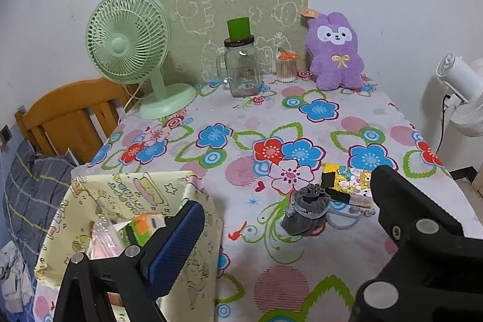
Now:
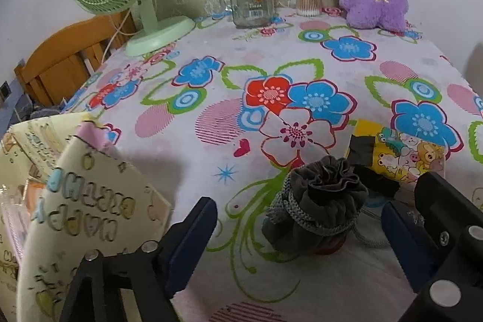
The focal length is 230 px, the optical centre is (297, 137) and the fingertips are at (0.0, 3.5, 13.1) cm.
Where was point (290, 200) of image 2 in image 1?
[295, 204]
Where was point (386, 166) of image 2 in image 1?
[341, 186]
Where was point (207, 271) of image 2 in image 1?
[253, 253]
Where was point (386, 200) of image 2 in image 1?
[345, 204]
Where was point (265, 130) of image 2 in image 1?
[271, 175]
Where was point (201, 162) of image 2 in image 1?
[236, 197]
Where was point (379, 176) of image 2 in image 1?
[338, 192]
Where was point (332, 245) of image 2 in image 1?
[318, 230]
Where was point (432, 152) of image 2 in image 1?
[369, 176]
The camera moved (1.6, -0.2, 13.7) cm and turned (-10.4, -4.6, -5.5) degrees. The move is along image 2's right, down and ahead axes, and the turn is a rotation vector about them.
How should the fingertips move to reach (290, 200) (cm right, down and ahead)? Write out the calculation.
Same point in image 1: (295, 204)
Lens distortion: small
Without the rotation = (295, 204) rotated by (10.4, 4.6, 5.5) degrees = (309, 161)
Shift in y = 161 − 200 = -39 px
Pixels from centre = 161 − 137 = 24 px
Depth = (focal length × move down − pixels from centre × move ahead) ÷ shift = (230 × (-0.2) − 24 × 13.7) ÷ (-39) = (-46 − 328.8) ÷ (-39) = -374.8 ÷ (-39) = 9.6 cm
Right of the camera = (x − centre x) × depth ÷ focal length = (290 − 297) × 9.6 ÷ 230 = -0.3 cm
Down from the camera = (y − centre y) × depth ÷ focal length = (200 − 137) × 9.6 ÷ 230 = 2.6 cm
Offset = (right, down, depth) − fingertips = (-0.3, 2.6, 9.6) − (0.0, 3.5, 13.1) = (-0.3, -0.9, -3.5) cm
If I closed now, would that point be between the fingertips? maybe
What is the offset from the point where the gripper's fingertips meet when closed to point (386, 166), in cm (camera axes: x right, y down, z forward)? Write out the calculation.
Same point in image 1: (341, 186)
Lens distortion: too large to triangulate
Estimated depth ≈ 14.1 cm
Right of the camera ≈ 5.8 cm
Down from the camera ≈ 1.9 cm
Offset = (right, down, depth) − fingertips = (5.8, 1.9, 14.1) − (0.0, 3.5, 13.1) = (5.8, -1.6, 1.0) cm
If I closed now, would that point be between the fingertips? no
